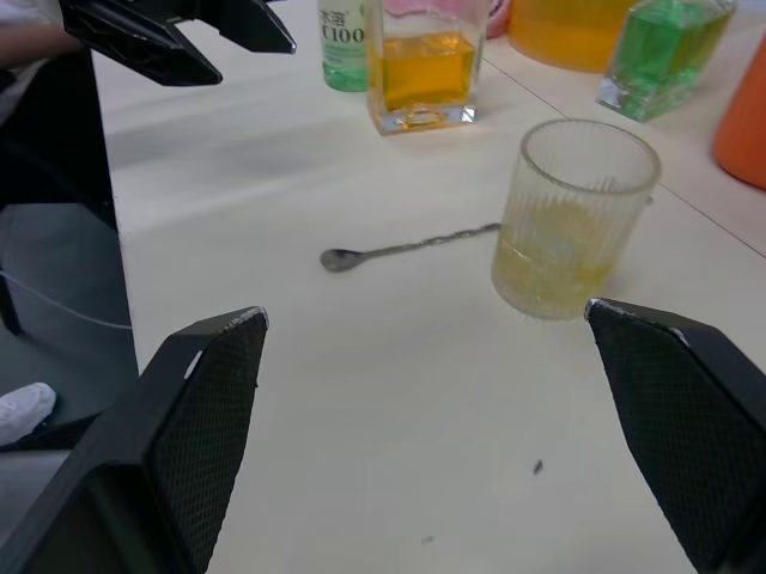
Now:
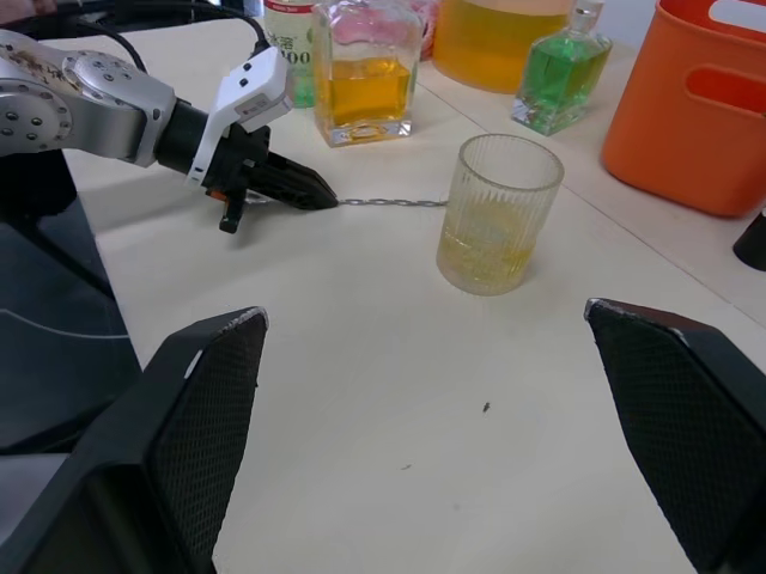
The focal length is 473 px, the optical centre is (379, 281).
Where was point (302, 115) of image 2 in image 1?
[353, 100]
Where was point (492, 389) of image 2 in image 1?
[547, 444]
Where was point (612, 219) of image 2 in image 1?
[722, 227]
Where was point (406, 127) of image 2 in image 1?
[470, 112]
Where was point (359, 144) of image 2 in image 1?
[415, 131]
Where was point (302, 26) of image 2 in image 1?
[354, 1]
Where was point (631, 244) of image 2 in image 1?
[748, 260]
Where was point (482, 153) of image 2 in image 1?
[552, 145]
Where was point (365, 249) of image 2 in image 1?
[407, 255]
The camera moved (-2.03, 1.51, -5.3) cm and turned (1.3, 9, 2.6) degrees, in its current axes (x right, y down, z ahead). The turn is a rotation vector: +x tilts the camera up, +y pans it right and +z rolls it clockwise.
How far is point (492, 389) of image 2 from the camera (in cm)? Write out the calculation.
In image 1: (547, 444)
Lens distortion: small
With the camera's turn undone = (547, 444) rotated by (-1.3, -9, -2.6) degrees = (475, 443)
Parallax in y = 443 - 389 = 54 px
Pixels from centre = 443 - 281 = 162 px
Depth = (focal length * move down - pixels from centre * move ahead) / parallax = (473 * 1.51 - 162 * (-5.3)) / 54 = (714.23 - (-858.6)) / 54 = 1572.83 / 54 = 29.1 cm
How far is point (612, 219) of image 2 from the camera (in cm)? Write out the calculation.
In image 1: (722, 227)
Lens distortion: too large to triangulate
Depth by eye ~ 42.4 cm
